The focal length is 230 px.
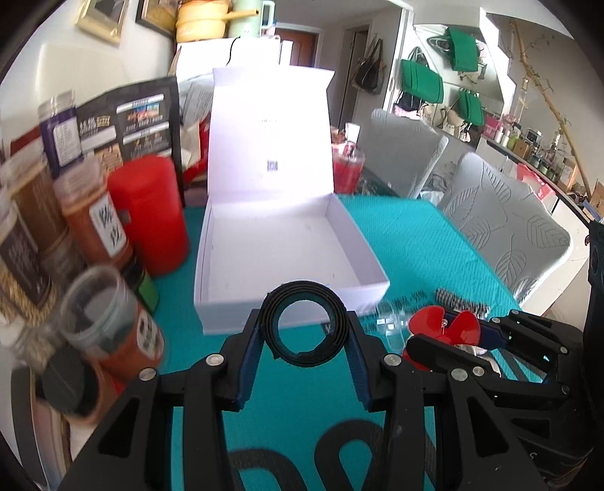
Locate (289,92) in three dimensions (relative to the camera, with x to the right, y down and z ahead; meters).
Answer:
(-0.022, -0.311, 0.362)

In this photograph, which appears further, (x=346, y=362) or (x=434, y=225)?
(x=434, y=225)

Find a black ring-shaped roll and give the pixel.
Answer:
(304, 324)

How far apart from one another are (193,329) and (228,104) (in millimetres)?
374

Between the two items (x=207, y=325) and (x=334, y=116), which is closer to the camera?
(x=207, y=325)

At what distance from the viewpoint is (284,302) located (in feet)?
0.347

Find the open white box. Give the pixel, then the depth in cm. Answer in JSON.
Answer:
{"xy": [287, 246], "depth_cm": 36.3}

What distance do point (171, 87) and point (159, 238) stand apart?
0.855 ft

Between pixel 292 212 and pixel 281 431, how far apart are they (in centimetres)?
34.3

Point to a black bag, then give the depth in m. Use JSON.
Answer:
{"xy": [128, 121], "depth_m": 0.235}

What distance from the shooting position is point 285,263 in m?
0.337

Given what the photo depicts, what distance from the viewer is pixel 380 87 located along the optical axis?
1.585m

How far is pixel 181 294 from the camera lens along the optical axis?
27.5 centimetres

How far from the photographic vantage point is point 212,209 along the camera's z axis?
0.370 metres

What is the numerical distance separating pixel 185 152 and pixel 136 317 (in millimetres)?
331

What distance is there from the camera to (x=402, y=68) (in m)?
1.277

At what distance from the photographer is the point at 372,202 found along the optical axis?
0.492 metres

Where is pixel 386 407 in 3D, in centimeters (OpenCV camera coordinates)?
(2.9, 5.2, 6.3)

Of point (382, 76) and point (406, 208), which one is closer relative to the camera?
point (406, 208)

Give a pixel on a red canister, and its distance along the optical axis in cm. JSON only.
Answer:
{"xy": [151, 212], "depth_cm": 22.8}

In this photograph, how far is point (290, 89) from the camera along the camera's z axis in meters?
0.362
